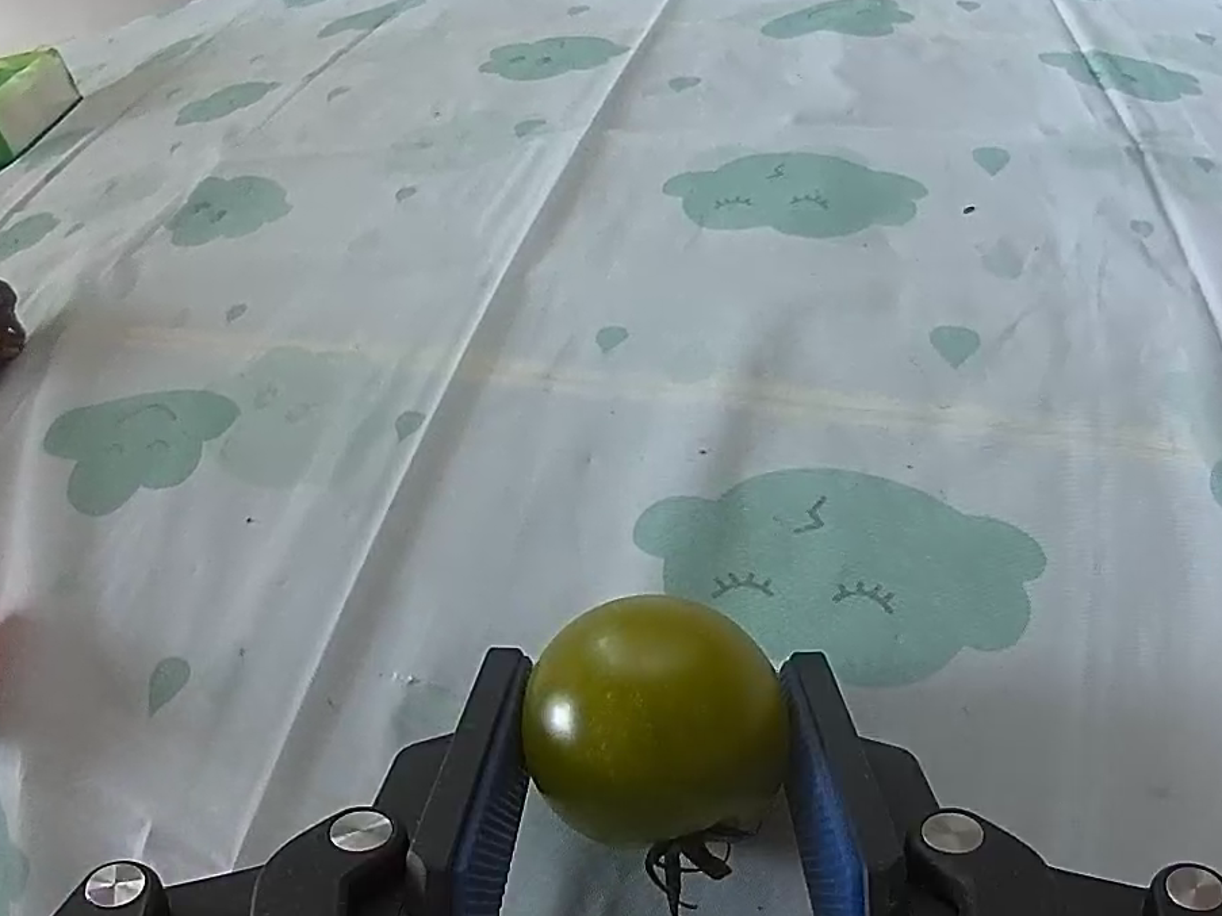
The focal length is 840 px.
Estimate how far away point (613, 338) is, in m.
0.192
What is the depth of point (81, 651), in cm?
15.2
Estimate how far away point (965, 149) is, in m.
0.231
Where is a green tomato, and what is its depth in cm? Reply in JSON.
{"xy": [651, 723], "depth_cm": 9.8}
